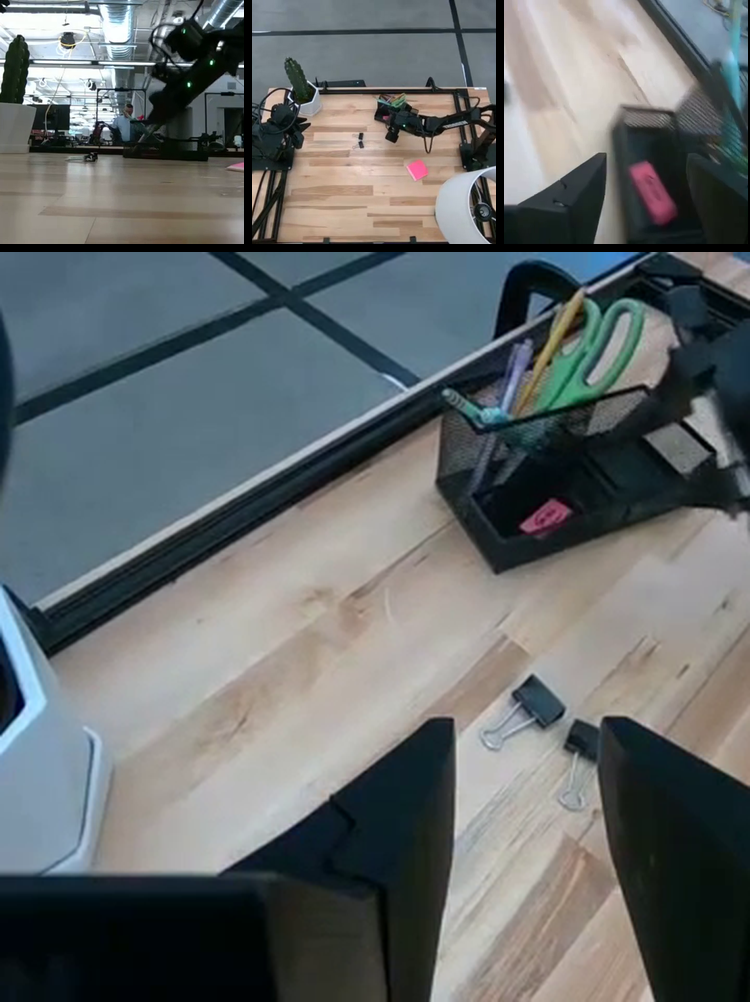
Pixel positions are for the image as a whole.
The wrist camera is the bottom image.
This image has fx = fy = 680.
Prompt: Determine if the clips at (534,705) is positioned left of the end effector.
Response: Nope

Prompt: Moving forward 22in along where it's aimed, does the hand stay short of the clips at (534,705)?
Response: Nope

